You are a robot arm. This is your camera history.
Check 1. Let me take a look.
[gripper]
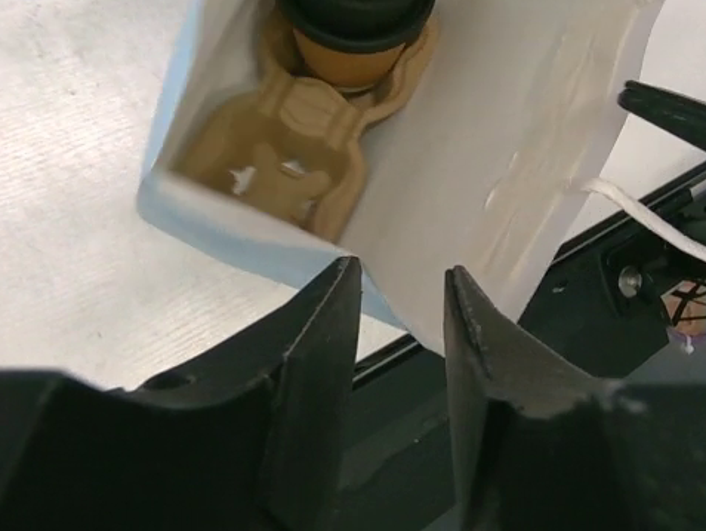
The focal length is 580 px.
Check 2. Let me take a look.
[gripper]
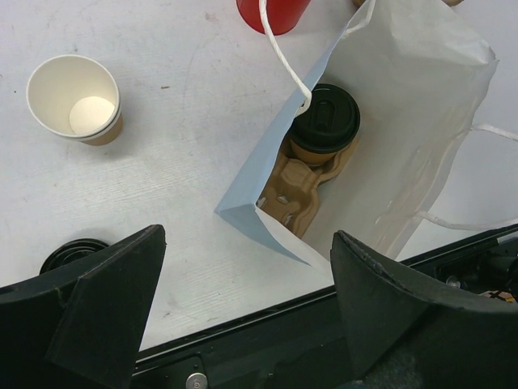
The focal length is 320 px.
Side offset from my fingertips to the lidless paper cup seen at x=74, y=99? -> Left: 22.8 cm
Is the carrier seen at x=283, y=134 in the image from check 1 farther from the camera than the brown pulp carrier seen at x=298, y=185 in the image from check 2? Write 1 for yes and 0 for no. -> 0
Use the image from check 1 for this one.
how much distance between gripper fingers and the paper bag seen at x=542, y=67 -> Approximately 15.2 cm
